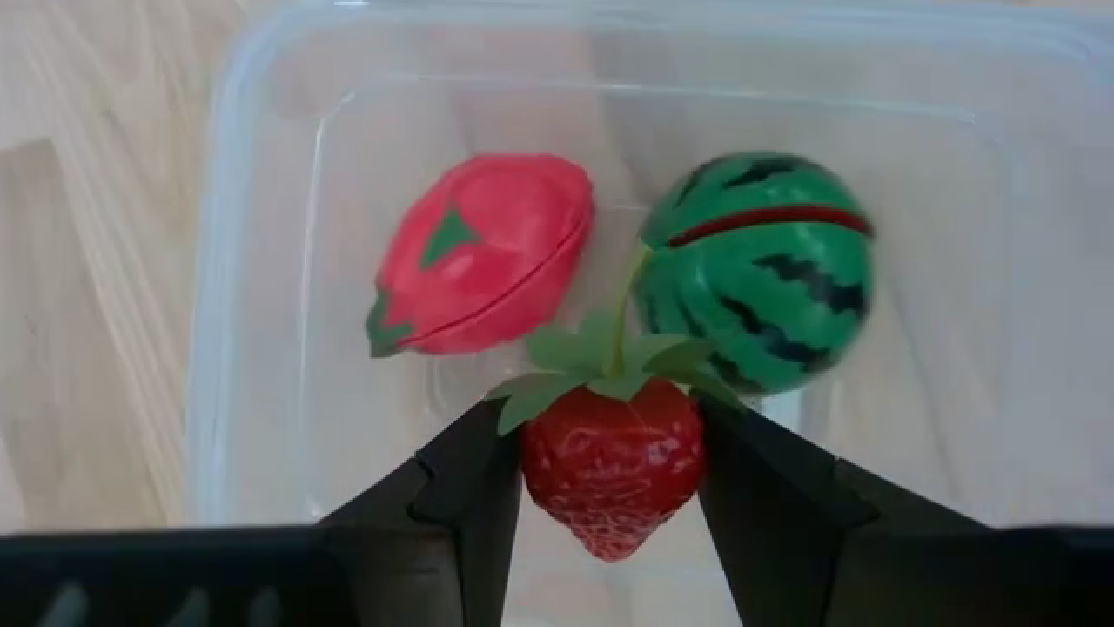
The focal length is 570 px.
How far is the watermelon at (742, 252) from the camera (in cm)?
14.2
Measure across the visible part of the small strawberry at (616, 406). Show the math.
Physical span ≈ 4.0 cm
Endpoints: (534, 499), (681, 336)
Span in pixels = √((681 − 534)² + (499 − 336)²) = 219 px
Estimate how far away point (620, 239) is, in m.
0.190
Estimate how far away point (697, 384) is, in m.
0.104
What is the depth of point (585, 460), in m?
0.087
